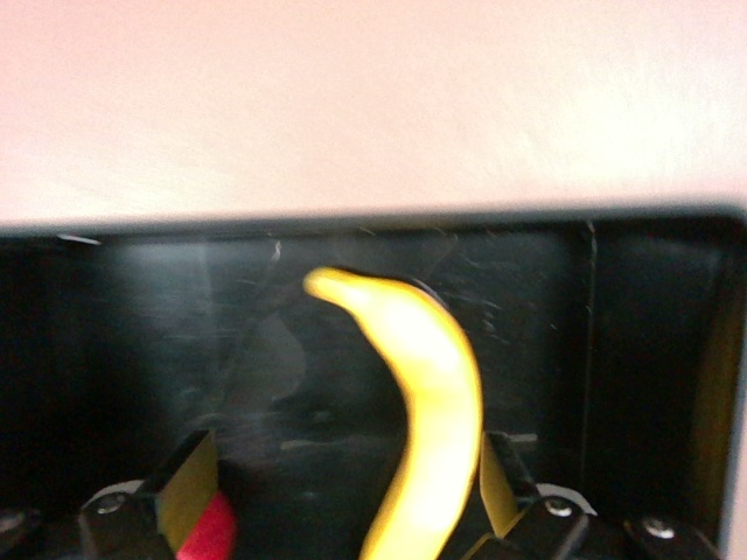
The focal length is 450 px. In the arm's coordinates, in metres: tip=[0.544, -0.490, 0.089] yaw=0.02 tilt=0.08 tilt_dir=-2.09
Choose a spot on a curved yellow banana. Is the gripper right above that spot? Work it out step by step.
Curved yellow banana: pixel (426, 350)
Where the gripper would land: (365, 369)
Error right in the picture ≈ 0.031 m
Error up in the picture ≈ 0.021 m
Picture right, in the arm's axes = (cos(yaw), sin(yaw)) = (cos(0.02), sin(0.02)) = (1.000, 0.020)
Picture up, in the arm's axes = (-sin(yaw), cos(yaw)) = (-0.020, 1.000)
Move = error right · picture right + error up · picture up = 0.031 · (1.000, 0.020) + 0.021 · (-0.020, 1.000) = (0.031, 0.022) m
Target = tip + move = (0.544, -0.490) + (0.031, 0.022) = (0.575, -0.468) m
Distance to move = √(0.031² + 0.022²) = 0.038 m
Lined up (within 0.02 m)? 0.038 ≥ 0.02, so no
